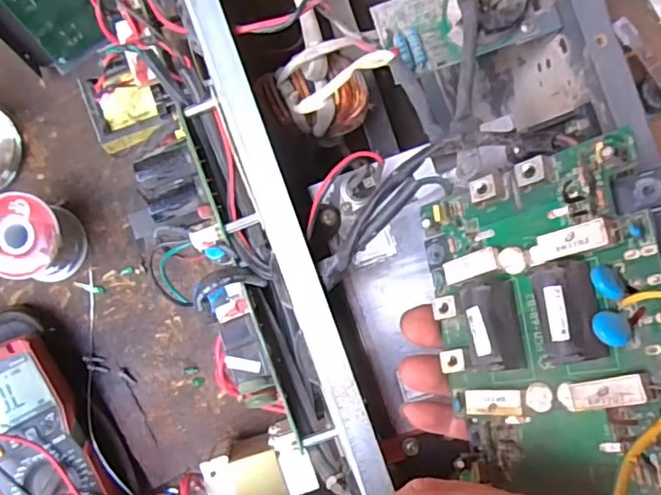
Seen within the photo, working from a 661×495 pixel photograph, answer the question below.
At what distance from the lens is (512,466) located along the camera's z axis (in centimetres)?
22.4

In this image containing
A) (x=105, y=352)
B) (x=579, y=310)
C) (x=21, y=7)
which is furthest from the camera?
(x=105, y=352)

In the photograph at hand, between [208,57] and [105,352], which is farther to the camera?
[105,352]

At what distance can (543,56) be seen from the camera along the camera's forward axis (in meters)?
0.349

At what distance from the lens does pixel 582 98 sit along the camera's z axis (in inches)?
12.91

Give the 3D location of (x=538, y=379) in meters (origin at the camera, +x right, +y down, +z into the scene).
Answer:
(0.079, 0.052, 0.222)

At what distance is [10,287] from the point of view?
438 mm

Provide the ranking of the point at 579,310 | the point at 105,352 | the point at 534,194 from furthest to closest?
the point at 105,352
the point at 534,194
the point at 579,310

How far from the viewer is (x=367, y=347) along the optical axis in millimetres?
315

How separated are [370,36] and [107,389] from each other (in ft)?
1.095

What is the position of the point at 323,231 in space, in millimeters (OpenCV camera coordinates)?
(-6, -7, 311)

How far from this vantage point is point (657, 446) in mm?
195

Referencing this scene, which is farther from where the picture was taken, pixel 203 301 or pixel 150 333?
pixel 150 333

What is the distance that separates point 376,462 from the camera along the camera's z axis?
0.847ft

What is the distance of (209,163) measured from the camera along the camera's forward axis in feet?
0.954

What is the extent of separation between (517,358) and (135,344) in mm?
330

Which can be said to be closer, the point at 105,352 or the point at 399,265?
the point at 399,265

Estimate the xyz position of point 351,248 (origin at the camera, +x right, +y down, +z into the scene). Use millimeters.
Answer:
(8, 2, 261)

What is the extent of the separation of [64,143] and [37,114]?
3.4cm

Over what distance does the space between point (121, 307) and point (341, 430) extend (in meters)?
0.266

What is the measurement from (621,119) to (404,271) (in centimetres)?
12.2

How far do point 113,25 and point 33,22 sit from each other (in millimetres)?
138

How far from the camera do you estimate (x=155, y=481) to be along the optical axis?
0.434m
